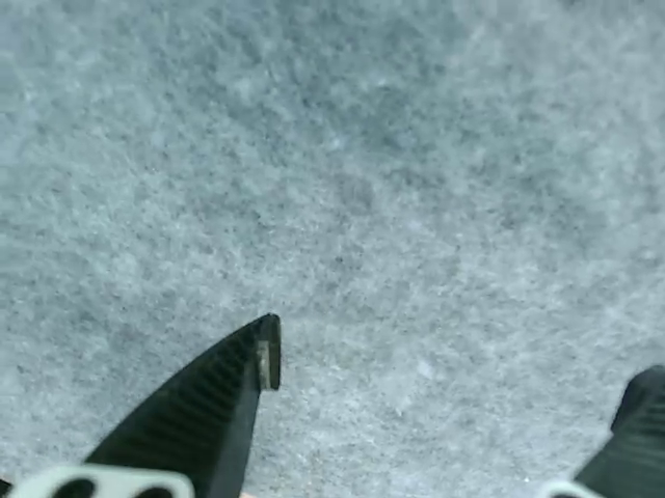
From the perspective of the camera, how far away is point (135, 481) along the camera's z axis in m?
0.073

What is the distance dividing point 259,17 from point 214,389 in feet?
0.278

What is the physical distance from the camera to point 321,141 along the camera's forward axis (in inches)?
4.83

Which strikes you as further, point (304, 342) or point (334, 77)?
point (304, 342)

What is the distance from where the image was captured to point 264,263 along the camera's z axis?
14.1cm

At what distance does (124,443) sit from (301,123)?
8.2cm

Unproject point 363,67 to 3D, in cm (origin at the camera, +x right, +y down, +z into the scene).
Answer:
(0.9, -4.3, 11.4)

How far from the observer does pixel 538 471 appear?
0.592 feet

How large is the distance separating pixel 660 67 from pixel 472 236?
0.060m

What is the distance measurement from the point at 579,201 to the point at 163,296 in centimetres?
12.3

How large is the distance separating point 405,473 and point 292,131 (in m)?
0.138

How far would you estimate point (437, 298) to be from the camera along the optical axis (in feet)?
0.473

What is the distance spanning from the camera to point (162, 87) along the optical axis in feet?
0.392

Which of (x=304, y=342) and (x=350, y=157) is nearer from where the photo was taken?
(x=350, y=157)

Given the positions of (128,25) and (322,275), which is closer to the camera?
(128,25)

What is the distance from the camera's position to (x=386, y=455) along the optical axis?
178 mm

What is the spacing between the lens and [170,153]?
12.7 centimetres

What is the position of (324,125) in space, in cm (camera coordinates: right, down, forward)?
(0.0, -3.1, 12.1)

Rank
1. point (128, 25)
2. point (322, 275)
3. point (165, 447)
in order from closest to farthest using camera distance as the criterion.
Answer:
point (165, 447) < point (128, 25) < point (322, 275)

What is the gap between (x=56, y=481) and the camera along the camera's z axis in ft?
0.232

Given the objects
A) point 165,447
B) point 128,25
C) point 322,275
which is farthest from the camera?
point 322,275

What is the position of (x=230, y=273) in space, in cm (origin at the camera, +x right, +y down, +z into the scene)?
(-2.9, 0.8, 14.3)

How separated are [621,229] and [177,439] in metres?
0.124
